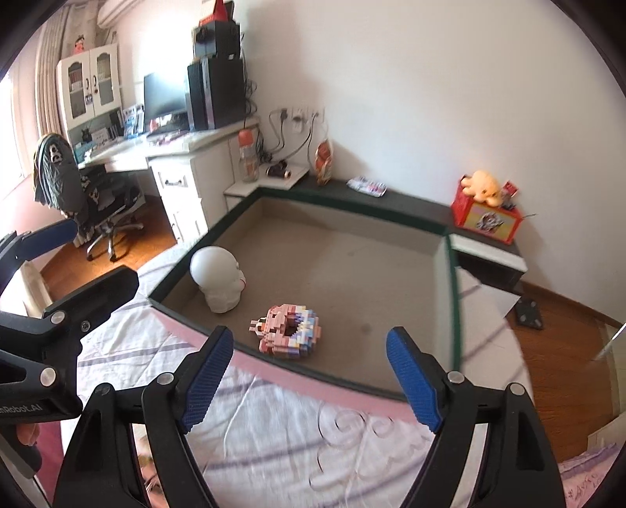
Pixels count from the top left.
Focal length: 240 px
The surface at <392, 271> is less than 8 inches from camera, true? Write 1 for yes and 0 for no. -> 0
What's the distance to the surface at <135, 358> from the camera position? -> Its depth is about 7.8 inches.
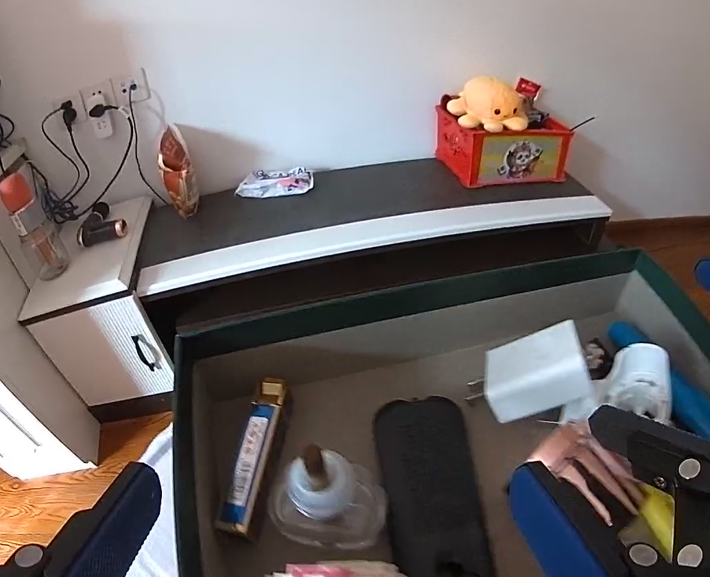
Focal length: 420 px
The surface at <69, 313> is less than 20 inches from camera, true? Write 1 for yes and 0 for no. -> 0
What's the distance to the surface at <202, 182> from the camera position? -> Its depth is about 42.0 inches.
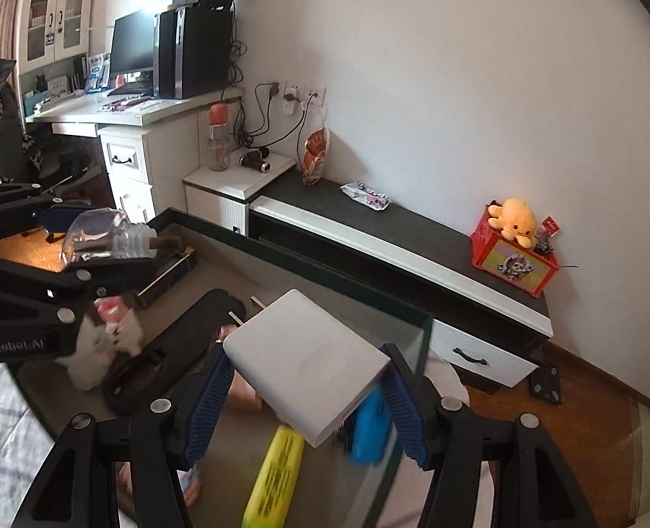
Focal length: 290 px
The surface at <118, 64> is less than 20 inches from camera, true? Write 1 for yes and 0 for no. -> 0
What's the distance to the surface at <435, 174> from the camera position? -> Its depth is about 40.4 inches.
